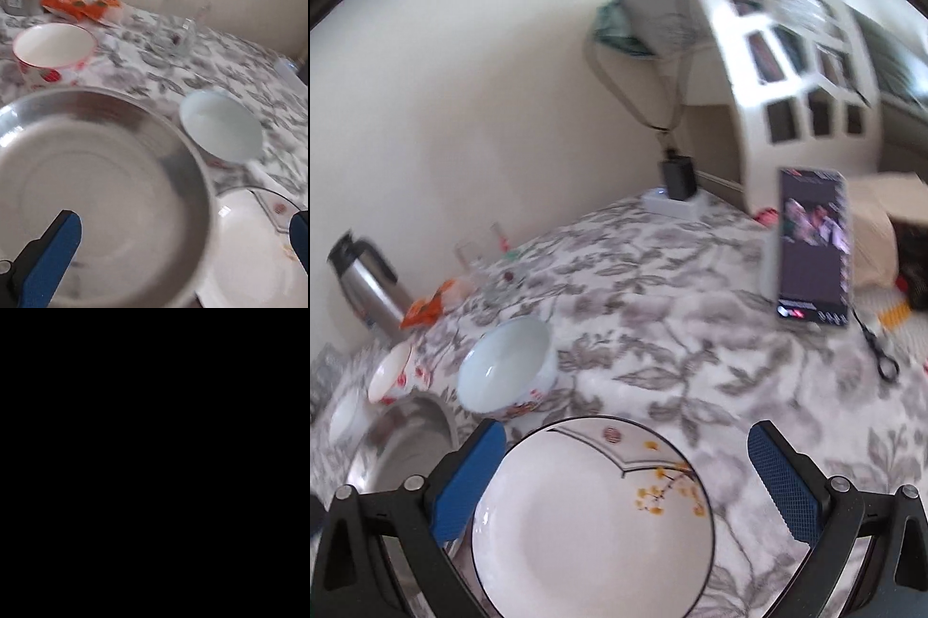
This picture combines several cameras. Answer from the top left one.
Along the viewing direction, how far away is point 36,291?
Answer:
About 6.9 cm.
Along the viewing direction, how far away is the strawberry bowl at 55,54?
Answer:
About 35.4 cm.
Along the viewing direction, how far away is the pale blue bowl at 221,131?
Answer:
About 34.0 cm.
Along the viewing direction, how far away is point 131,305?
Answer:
About 16.9 cm.
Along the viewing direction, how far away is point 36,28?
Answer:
About 30.9 cm.
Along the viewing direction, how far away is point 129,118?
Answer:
About 27.2 cm.
